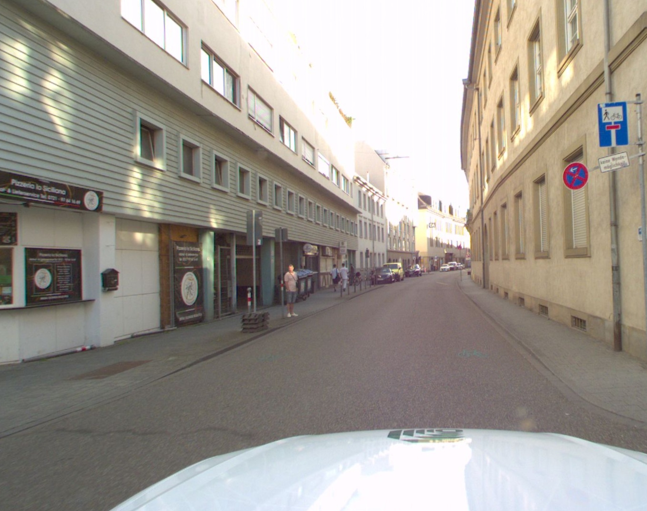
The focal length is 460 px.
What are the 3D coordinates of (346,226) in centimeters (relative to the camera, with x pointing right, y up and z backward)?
(220, 235, -3777)

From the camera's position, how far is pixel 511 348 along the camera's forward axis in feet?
26.3

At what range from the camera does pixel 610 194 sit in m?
6.87

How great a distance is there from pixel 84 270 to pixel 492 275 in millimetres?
18183

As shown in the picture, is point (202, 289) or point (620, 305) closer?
point (620, 305)

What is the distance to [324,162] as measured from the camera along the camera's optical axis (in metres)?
32.2

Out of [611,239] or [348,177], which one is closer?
[611,239]

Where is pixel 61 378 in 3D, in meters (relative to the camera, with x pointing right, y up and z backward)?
(-3.96, -1.91, -8.30)

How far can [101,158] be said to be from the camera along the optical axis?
11159mm

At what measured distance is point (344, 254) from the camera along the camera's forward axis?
1384 inches

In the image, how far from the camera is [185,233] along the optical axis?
607 inches

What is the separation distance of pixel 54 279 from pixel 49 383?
10.8 ft

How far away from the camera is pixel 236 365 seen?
26.7ft

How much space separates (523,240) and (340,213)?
22.0 metres

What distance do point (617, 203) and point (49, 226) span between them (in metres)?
10.9

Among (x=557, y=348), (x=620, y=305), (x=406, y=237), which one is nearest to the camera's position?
(x=620, y=305)

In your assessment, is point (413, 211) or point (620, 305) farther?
point (413, 211)

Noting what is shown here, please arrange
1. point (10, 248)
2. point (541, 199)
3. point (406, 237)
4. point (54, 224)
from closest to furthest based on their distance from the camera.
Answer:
point (10, 248)
point (54, 224)
point (541, 199)
point (406, 237)

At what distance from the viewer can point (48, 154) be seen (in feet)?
32.3

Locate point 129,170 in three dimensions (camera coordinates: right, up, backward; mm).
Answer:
(-4359, 1981, -12073)

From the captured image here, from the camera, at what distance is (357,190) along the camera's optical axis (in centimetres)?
4437

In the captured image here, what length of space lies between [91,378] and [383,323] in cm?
666

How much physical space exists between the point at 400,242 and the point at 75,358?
58.8 meters
